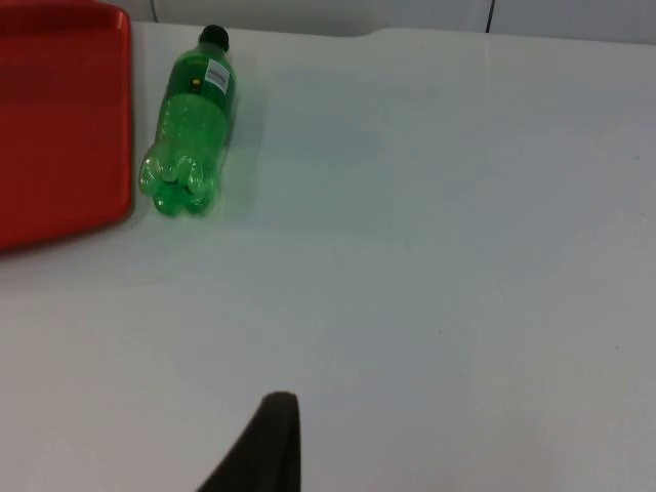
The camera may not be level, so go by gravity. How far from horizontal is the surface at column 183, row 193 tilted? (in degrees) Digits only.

83

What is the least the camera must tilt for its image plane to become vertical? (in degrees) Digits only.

49

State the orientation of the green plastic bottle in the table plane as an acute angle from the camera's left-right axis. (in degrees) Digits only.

85

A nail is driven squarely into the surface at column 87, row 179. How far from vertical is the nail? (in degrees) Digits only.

1

